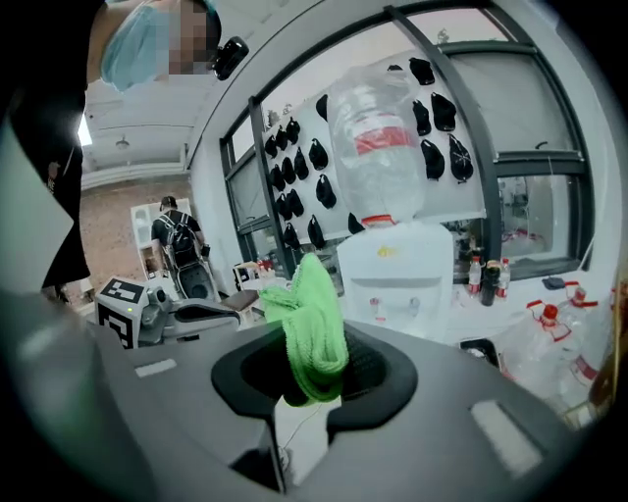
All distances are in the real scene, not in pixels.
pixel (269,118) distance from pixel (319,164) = 38 in
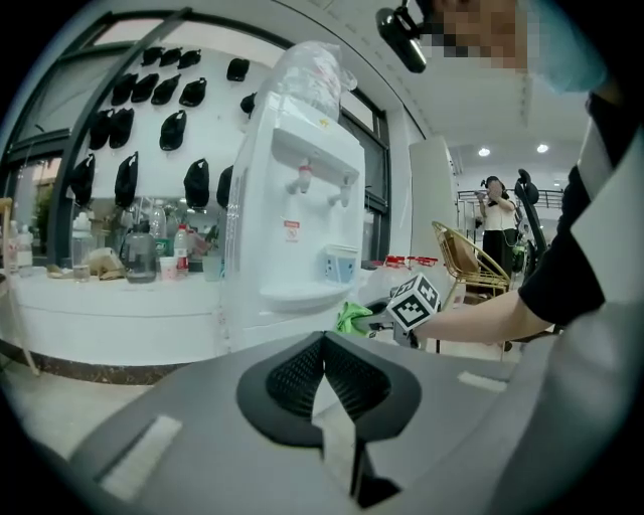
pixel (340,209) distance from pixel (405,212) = 57 in
